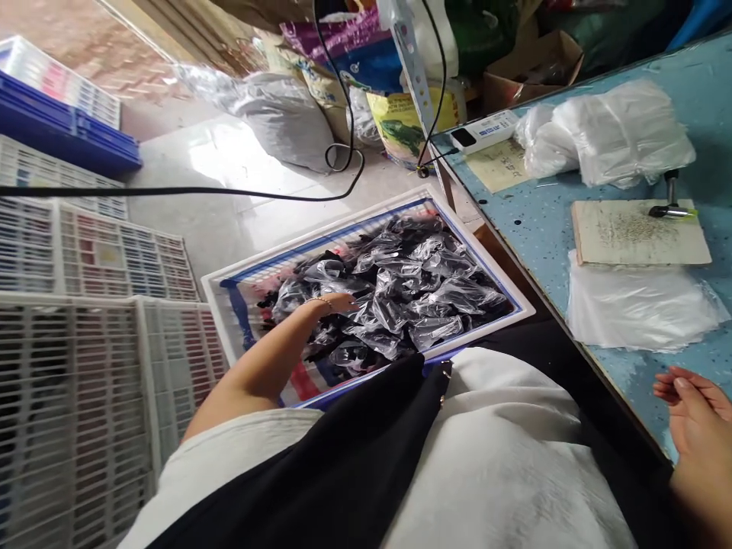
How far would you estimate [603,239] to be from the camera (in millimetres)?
287

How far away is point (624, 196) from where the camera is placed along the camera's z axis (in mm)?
302

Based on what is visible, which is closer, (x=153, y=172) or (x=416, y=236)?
(x=416, y=236)

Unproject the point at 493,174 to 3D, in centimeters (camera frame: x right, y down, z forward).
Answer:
(24.3, -26.5, 42.3)

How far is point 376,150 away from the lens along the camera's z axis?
4.454 ft

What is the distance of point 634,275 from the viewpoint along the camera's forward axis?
26.3 cm

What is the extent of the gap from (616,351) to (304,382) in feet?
3.16

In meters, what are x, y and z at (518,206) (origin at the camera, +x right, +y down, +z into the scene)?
(0.277, -0.171, 0.387)

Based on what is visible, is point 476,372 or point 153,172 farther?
point 153,172

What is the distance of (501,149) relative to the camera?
430mm

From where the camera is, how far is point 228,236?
1795mm

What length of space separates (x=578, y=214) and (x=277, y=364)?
565 mm

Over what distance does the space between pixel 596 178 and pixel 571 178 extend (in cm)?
6.8

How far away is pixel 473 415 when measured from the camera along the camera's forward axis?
0.748 ft

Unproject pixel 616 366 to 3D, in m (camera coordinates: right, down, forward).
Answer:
(0.364, 0.187, 0.256)

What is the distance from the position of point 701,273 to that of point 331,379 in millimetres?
1226

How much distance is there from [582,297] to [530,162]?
1.108 feet

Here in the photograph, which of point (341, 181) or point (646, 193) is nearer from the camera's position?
point (646, 193)

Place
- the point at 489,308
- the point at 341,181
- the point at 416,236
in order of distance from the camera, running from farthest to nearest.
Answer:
the point at 341,181 > the point at 416,236 > the point at 489,308

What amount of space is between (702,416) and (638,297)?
203 mm

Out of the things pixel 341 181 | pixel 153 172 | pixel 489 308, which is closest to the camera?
pixel 489 308

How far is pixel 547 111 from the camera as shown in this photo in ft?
1.14

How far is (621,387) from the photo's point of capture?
0.25 meters
